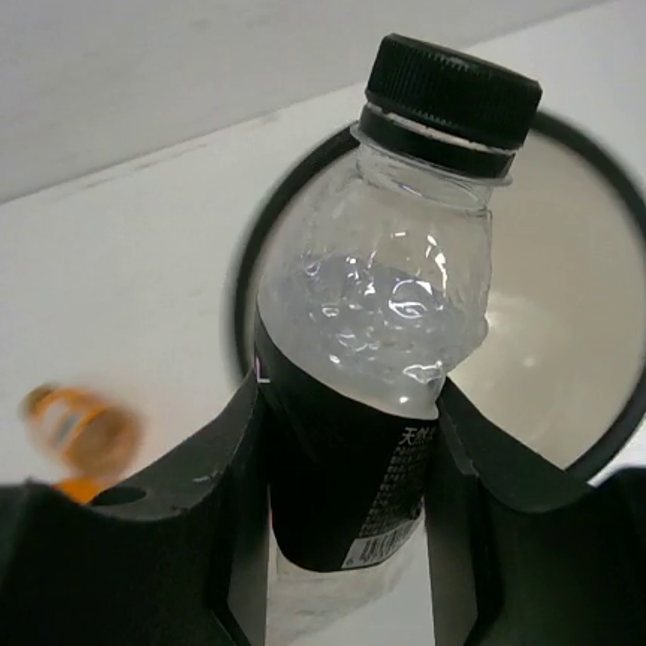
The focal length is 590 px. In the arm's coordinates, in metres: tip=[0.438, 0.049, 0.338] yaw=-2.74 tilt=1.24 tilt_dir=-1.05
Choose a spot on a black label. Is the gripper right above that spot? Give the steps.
Black label: at (347, 459)
Where the gripper would land: (349, 383)
Offset right in the picture ~ 0.009 m
Offset up in the picture ~ -0.021 m
Picture right, in the arm's axes = (cos(yaw), sin(yaw)) = (cos(-2.74), sin(-2.74)) = (-0.920, -0.391)
Picture up, in the arm's axes = (-sin(yaw), cos(yaw)) = (0.391, -0.920)
Move = offset right * picture right + offset up * picture up = 0.009 * (-0.920, -0.391) + (-0.021) * (0.391, -0.920) = (-0.016, 0.016) m
New position = tip + move = (0.438, 0.049) + (-0.016, 0.016) = (0.422, 0.065) m
Distance to move = sqrt((-0.016)**2 + 0.016**2) = 0.023 m
Lined up (within 0.02 m)? 0.023 >= 0.02, so no
